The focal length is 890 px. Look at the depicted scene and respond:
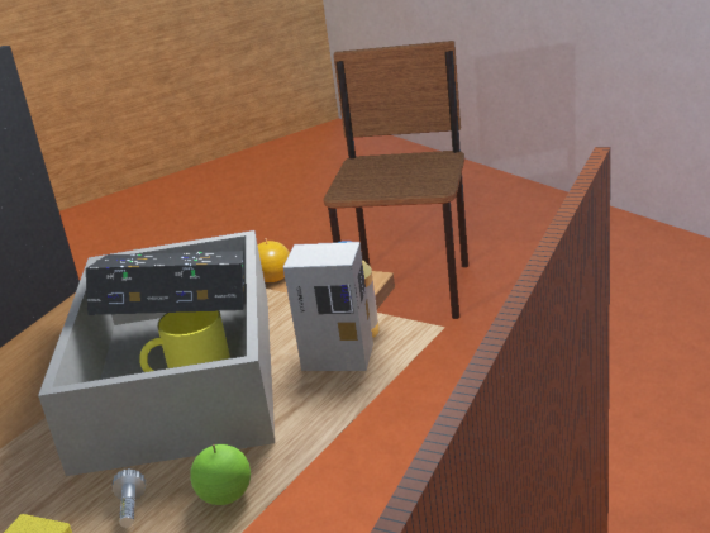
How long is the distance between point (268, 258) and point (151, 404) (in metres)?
0.442

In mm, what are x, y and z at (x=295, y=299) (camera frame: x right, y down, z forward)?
(-78, 43, 1166)

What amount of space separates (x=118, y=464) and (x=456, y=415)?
0.515 meters

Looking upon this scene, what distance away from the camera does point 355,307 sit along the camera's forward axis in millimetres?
1157

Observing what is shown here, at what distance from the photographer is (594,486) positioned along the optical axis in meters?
1.351

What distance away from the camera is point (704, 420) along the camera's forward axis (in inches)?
96.55

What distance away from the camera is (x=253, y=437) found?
1074mm

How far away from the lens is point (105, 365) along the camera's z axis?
1290mm

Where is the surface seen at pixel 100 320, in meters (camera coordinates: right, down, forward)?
(-0.380, 0.081, 1.313)

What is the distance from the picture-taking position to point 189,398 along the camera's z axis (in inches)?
40.95

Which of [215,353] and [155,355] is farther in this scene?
[155,355]

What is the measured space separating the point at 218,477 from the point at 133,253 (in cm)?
50.1

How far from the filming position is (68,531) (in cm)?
93.9

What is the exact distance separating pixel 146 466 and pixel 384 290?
0.506 metres

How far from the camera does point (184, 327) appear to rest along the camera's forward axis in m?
1.251
